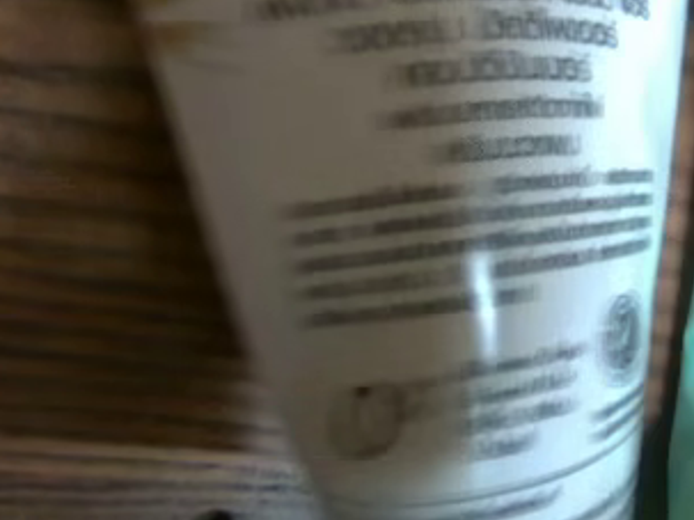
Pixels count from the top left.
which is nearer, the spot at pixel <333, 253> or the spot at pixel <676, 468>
The spot at pixel <333, 253>
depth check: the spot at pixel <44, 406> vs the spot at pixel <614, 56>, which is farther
The spot at pixel <44, 406>
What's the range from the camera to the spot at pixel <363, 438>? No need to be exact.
65 mm
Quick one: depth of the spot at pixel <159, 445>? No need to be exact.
114 mm
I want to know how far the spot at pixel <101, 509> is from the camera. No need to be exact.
116 mm
